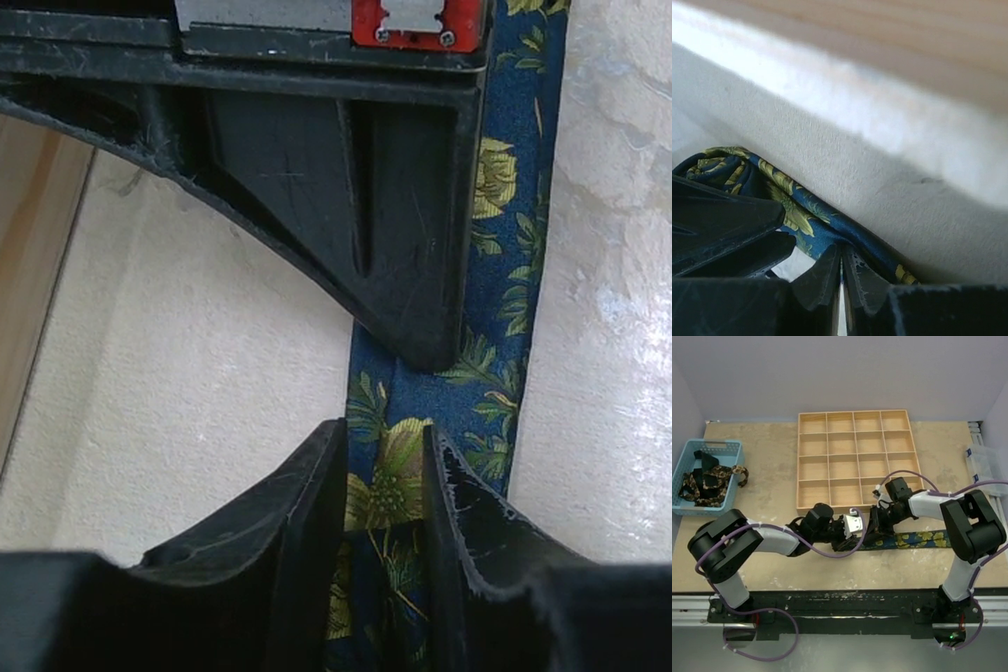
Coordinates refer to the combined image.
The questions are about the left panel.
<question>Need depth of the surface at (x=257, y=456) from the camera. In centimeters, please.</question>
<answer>Estimated at 17.4cm.</answer>
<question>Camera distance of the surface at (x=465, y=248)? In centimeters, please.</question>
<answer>Its depth is about 12.1cm.</answer>
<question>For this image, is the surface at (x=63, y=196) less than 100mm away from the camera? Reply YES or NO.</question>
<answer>NO</answer>
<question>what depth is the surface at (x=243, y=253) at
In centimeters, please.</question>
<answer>Estimated at 18.8cm.</answer>
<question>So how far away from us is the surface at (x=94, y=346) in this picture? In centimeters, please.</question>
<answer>I'd say 19.0cm.</answer>
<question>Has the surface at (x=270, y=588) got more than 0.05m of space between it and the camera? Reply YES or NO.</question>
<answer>YES</answer>
